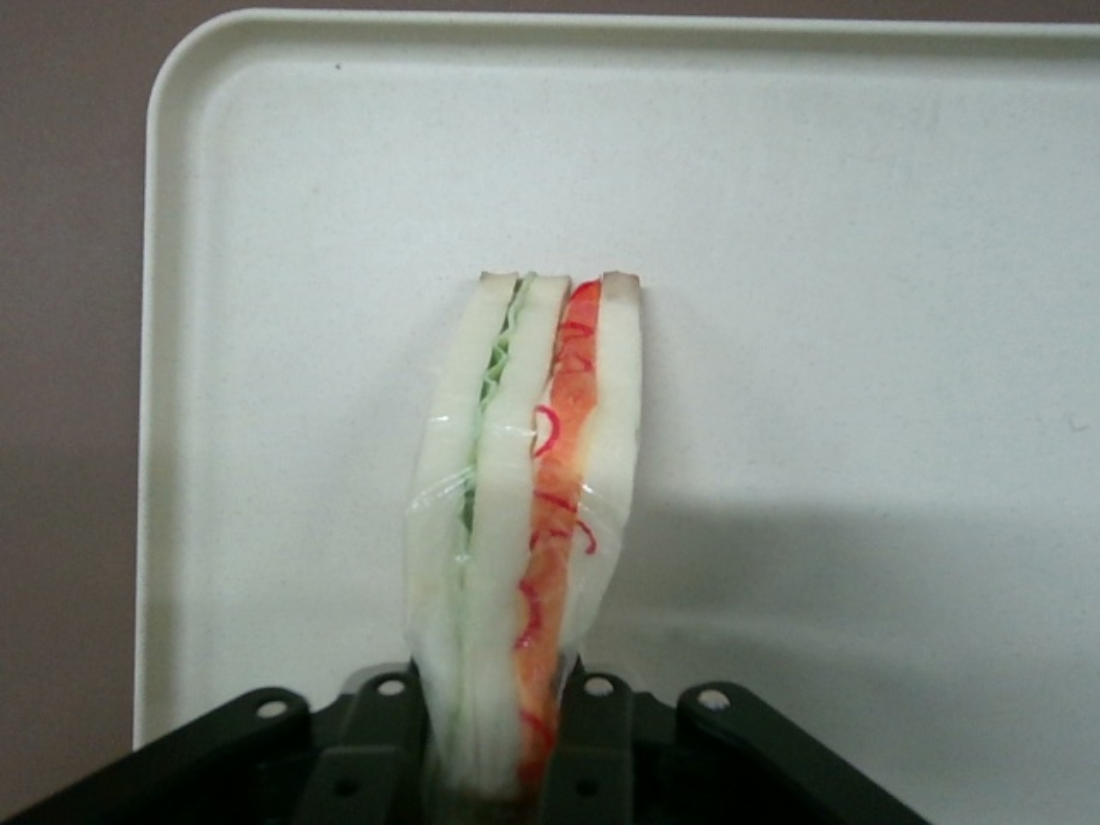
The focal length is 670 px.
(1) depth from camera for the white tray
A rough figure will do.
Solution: Seen from the camera, the white tray lies at a depth of 19cm.
